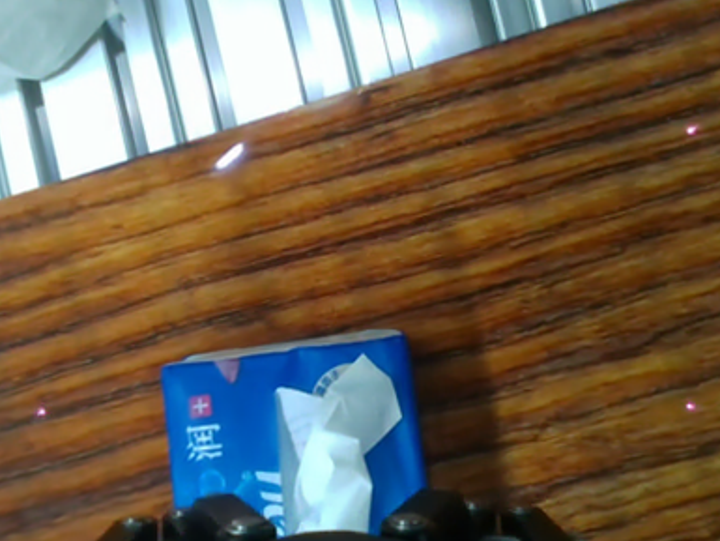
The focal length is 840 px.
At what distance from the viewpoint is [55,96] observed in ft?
1.201

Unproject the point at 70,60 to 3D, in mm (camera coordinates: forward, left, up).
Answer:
(366, 126, 91)

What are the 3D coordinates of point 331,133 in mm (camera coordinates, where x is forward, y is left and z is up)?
(361, 12, 58)

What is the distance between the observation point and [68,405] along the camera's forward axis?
356 millimetres

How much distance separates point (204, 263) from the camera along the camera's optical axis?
359 millimetres

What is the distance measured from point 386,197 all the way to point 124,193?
112mm

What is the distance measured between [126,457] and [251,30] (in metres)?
0.190

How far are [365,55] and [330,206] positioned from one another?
0.221ft

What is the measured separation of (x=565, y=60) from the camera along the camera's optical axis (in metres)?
0.361

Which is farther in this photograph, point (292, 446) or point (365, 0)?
point (365, 0)

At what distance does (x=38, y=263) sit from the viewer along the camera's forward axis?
36.0 centimetres

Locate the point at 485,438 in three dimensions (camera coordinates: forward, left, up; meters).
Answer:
(0.352, -0.052, -0.070)

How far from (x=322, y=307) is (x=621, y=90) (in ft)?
0.511

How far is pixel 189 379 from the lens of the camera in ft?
1.016

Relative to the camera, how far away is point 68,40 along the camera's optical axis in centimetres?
35.4

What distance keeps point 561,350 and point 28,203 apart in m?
0.235

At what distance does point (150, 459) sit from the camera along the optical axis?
1.161ft

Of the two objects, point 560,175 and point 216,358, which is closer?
point 216,358

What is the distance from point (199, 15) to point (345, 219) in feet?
0.361

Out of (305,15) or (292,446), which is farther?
(305,15)

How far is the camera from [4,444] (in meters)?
0.355
